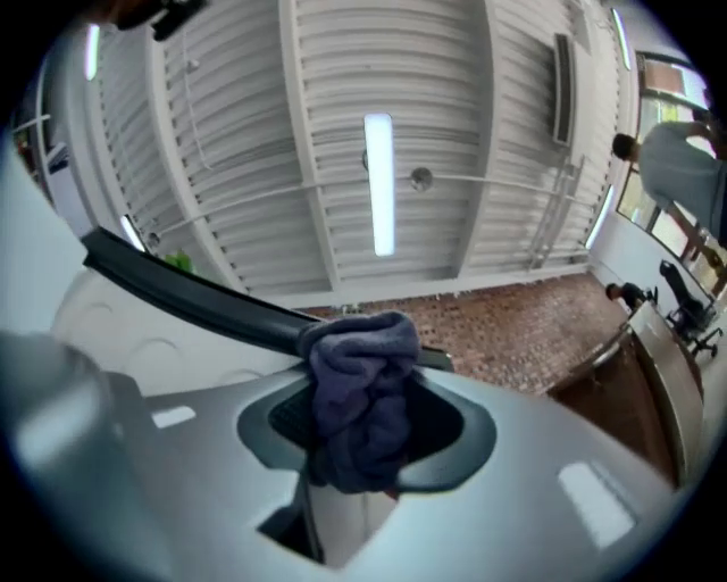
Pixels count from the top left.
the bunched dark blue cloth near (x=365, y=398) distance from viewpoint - 0.08 m
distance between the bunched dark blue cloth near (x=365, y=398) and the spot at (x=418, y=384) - 0.03 m
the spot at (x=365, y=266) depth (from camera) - 2.33 m
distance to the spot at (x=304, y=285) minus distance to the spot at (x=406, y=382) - 2.30 m
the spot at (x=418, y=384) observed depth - 0.08 m
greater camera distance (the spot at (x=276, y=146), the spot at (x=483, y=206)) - the spot at (x=483, y=206)
